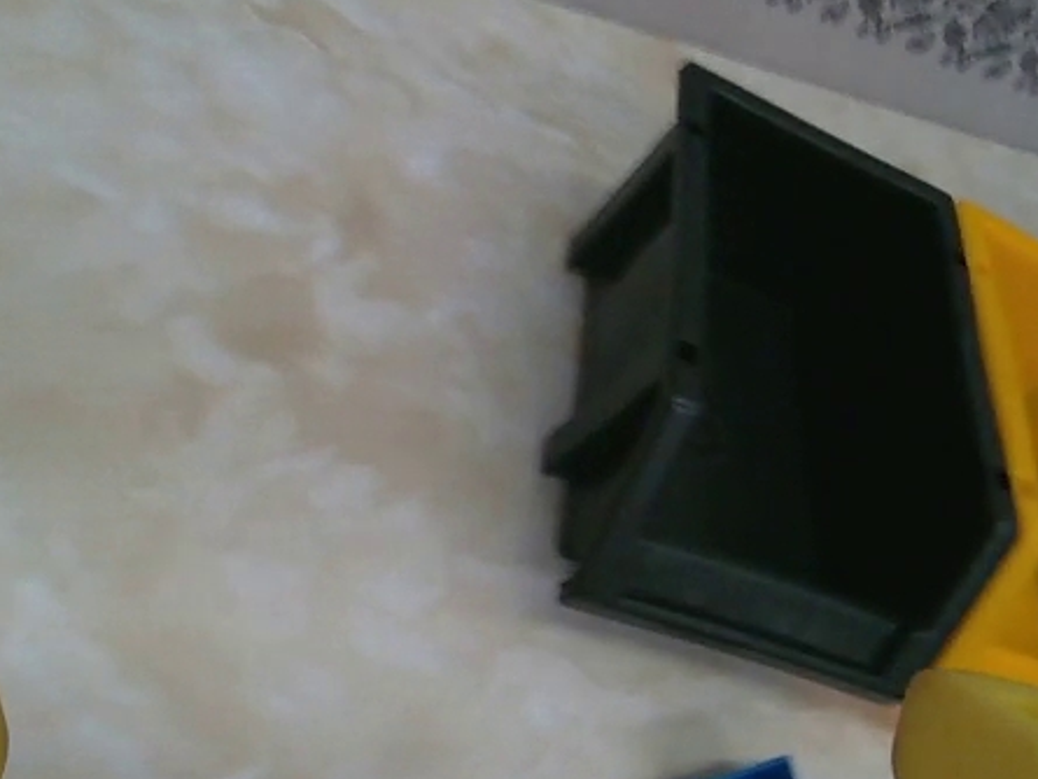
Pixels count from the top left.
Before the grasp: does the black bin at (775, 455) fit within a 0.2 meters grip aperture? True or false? true
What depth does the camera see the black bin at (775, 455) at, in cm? Approximately 35 centimeters.
